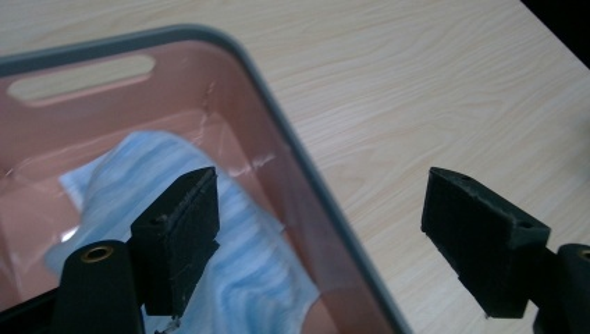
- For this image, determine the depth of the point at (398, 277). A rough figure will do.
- 26 centimetres.
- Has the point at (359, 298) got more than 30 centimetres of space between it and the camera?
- No.
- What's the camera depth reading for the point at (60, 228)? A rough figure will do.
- 21 centimetres.
